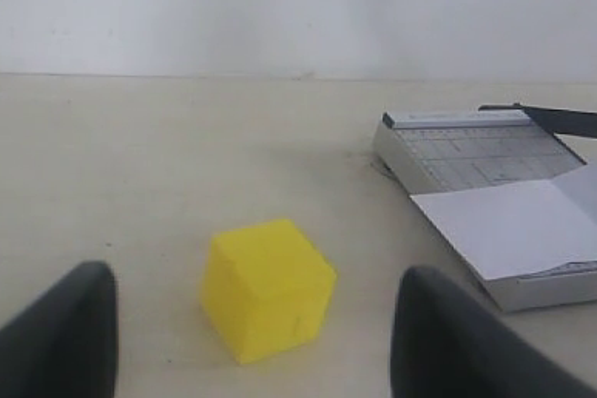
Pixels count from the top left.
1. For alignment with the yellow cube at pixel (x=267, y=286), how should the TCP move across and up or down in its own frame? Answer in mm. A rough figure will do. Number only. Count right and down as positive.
9, 171
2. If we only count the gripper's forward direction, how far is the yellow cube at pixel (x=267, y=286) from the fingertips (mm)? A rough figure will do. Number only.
294
